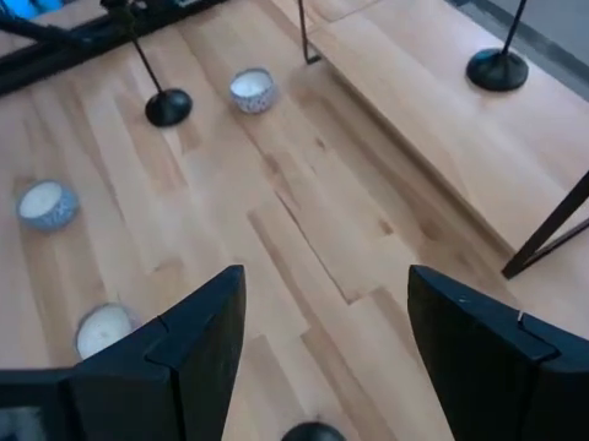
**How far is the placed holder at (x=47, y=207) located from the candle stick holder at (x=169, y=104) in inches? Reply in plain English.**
It's about 8 inches.

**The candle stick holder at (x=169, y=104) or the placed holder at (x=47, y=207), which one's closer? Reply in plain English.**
The placed holder is nearer the lens.

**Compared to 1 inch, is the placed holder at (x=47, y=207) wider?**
yes

